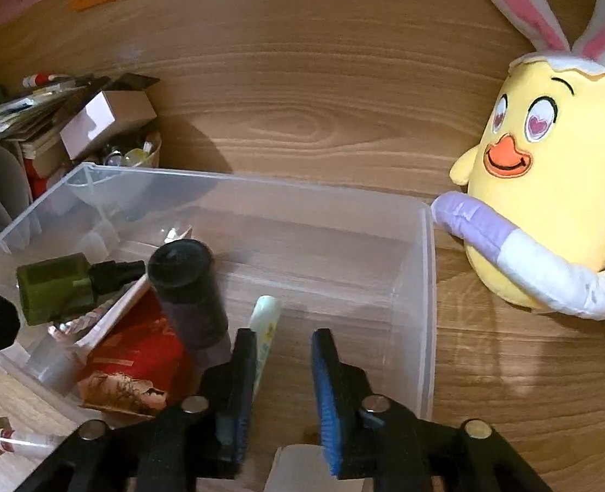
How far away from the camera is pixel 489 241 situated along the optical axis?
160 mm

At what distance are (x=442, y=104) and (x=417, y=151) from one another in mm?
52

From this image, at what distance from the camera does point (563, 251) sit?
0.458ft

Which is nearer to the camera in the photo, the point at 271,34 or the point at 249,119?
the point at 271,34

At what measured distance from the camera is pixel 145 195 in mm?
223

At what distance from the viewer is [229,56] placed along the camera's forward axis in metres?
0.27

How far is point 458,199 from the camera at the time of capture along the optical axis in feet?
0.63

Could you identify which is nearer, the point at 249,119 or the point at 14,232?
the point at 14,232

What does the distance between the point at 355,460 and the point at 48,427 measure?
19.3cm

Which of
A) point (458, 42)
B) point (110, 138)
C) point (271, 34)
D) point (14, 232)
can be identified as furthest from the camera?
point (110, 138)

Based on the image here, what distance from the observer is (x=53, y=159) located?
26.3 cm

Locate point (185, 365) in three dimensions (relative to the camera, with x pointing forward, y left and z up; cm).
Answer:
(16.1, 6.1, -6.3)

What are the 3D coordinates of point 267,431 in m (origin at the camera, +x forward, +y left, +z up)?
(0.155, 0.017, -0.096)

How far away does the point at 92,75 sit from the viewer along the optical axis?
0.29 metres

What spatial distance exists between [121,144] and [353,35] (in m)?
0.23

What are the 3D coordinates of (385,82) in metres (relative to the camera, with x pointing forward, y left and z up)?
(0.259, -0.072, 0.140)

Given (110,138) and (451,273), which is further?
(110,138)

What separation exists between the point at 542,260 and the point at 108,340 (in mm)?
239

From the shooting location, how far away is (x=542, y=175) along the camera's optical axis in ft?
0.49

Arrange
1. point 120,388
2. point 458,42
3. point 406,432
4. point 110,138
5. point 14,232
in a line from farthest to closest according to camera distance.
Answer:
1. point 110,138
2. point 458,42
3. point 14,232
4. point 120,388
5. point 406,432

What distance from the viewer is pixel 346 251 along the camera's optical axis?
0.702 ft

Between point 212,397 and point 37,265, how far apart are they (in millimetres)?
176

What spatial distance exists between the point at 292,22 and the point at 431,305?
9.65 inches
